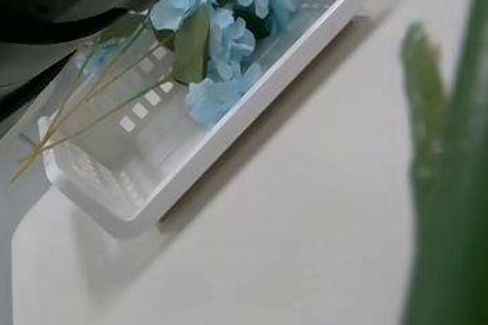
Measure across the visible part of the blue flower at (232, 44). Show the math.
True size ≈ 6.7 cm
Edge pixels: (232, 13), (232, 76)
Size in the image = 76 - 13 = 63 px
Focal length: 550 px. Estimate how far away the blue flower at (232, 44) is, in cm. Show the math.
Distance from the camera = focal length × true size / size in the image = 550 × 6.7 / 63 = 58.5 cm
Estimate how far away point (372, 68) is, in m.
0.47
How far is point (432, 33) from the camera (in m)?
0.45
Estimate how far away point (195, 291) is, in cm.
43.6
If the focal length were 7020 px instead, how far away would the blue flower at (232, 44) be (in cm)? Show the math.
Distance from the camera = focal length × true size / size in the image = 7020 × 6.7 / 63 = 746.6 cm
